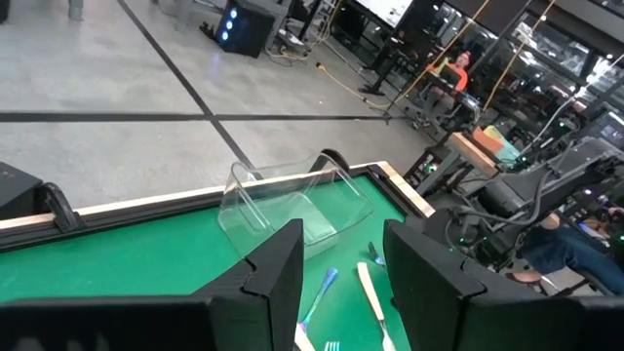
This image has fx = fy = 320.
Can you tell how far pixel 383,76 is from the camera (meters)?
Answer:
4.987
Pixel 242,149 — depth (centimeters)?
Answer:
220.9
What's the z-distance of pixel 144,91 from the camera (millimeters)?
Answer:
2129
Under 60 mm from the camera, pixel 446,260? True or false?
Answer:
False
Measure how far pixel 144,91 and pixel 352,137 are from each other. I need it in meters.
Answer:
1.970
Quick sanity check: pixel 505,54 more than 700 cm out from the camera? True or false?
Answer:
False
